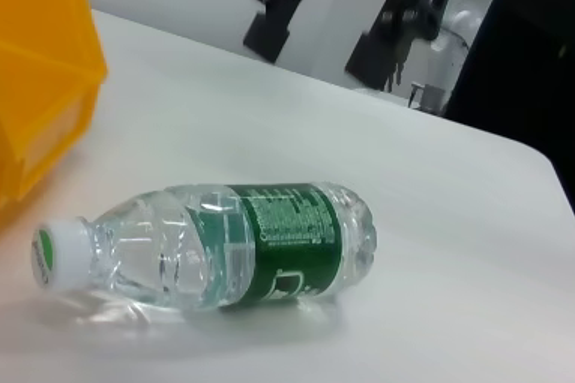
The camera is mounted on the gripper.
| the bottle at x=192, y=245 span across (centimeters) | 5.9 |
